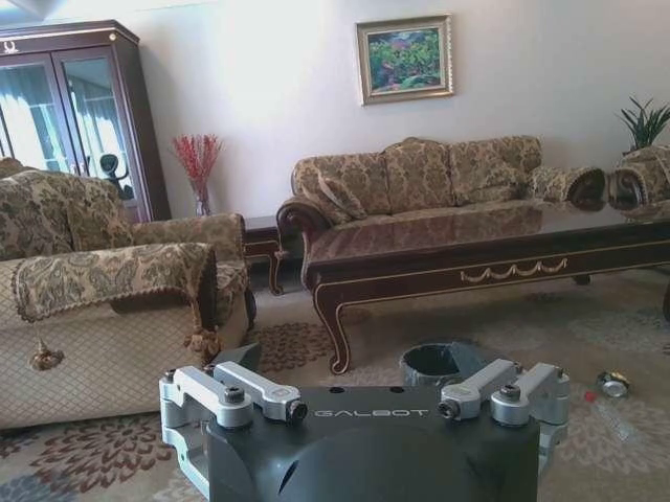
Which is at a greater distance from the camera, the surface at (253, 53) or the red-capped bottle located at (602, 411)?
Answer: surface at (253, 53)
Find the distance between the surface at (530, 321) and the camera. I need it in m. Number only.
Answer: 2.08
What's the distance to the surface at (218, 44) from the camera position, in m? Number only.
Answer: 3.40
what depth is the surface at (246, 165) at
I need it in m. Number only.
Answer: 3.61
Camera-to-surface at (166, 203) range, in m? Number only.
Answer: 3.59
